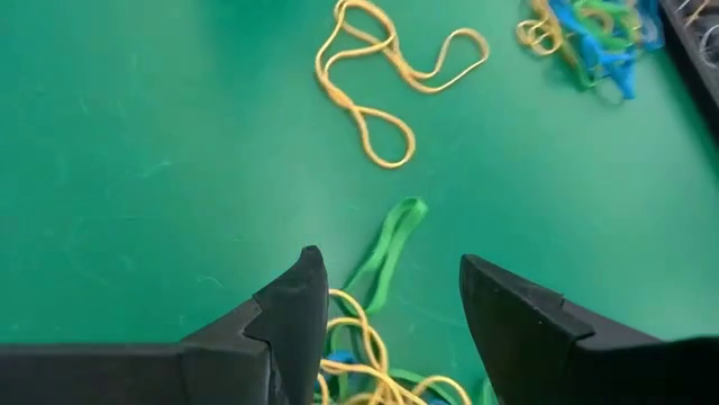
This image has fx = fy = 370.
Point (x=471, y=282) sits 9.7 centimeters from the camera.
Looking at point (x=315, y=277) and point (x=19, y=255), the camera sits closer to point (x=315, y=277).
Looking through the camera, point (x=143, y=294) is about 15.5 centimeters away.
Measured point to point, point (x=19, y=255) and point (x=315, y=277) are 14.1 centimeters apart.
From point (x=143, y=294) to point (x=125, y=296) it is 0.7 centimeters.
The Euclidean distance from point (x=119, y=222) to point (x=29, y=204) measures 3.4 centimeters.
